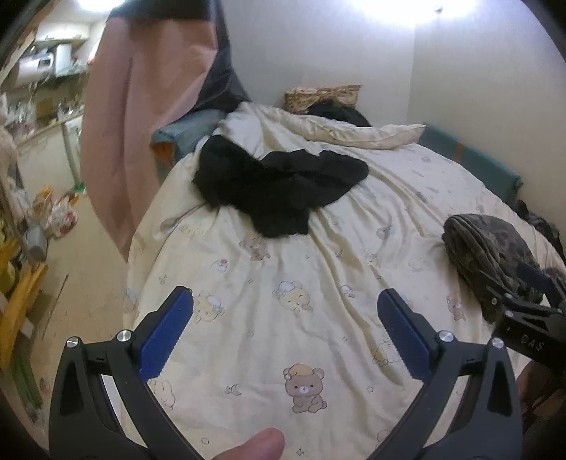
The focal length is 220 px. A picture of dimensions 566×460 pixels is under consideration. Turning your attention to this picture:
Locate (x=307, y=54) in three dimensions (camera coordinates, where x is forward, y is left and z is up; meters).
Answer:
(1.206, -0.169, 1.258)

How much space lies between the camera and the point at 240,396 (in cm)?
20.2

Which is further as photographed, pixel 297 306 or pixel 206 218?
pixel 206 218

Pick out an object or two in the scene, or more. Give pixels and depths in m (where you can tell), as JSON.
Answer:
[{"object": "floor", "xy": [82, 259]}, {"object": "folded camouflage garment", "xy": [492, 258]}, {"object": "pale bear-print cover", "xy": [301, 318], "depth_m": 0.308}]

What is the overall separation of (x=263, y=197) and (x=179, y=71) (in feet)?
1.57

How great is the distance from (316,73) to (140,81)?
4.205 feet

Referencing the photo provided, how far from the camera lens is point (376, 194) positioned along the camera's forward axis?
62.0cm

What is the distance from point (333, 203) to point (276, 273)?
0.28 metres

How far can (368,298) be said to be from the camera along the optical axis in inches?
13.49

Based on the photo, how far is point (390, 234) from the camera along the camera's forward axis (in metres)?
0.48

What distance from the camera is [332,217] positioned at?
1.689ft

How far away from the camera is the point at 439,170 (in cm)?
87.3

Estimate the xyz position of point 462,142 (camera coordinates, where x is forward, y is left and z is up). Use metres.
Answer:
(0.943, -1.122, 0.534)

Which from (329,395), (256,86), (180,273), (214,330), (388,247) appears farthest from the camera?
(256,86)

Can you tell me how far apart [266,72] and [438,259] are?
153.0 centimetres

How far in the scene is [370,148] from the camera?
1067 mm

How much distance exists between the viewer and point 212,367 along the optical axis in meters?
0.23

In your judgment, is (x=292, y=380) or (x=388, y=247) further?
(x=388, y=247)
